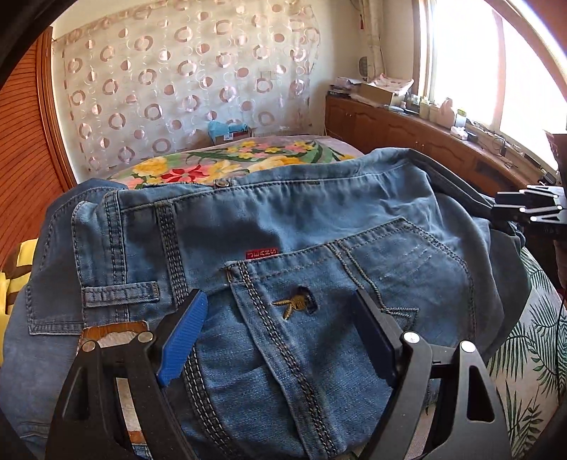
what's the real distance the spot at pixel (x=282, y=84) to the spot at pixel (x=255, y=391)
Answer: The distance is about 78.0 inches.
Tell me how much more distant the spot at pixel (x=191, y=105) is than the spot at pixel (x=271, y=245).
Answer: By about 50.2 inches.
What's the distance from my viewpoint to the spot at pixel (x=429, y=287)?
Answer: Somewhere near 4.5 inches.
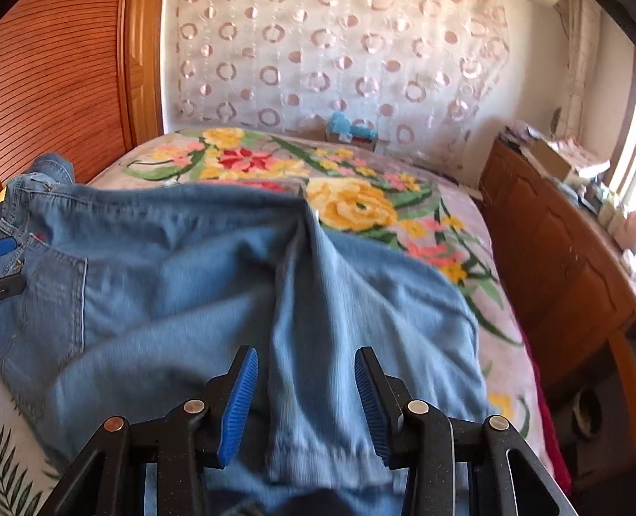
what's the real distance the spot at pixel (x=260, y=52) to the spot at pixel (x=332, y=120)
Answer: The distance is about 26.7 inches.
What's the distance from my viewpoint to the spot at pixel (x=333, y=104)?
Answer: Somewhere near 65.8 inches.
